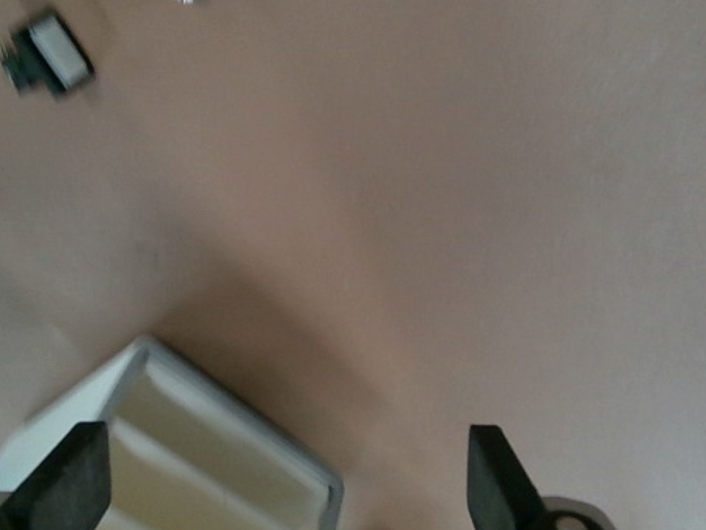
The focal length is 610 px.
From the viewpoint of this photo, the distant drawer located at [214, 480] is 58.7 centimetres away.
The distance of the distant drawer located at [214, 480] from the surface at [570, 207] is about 41.2 centimetres.
In camera coordinates, the surface at [358, 406] has a depth of 58.8 centimetres.
The scene depth at the surface at [570, 207] is 39.4 centimetres.
From the surface at [83, 195] to the surface at [358, 406] it is 31.3 centimetres.
From the lens, the surface at [396, 239] is about 44.3 centimetres away.
The surface at [83, 195] has a depth from the camera of 48.6 centimetres.
Of the two, the surface at [261, 16] and the surface at [239, 130], the farther is the surface at [239, 130].
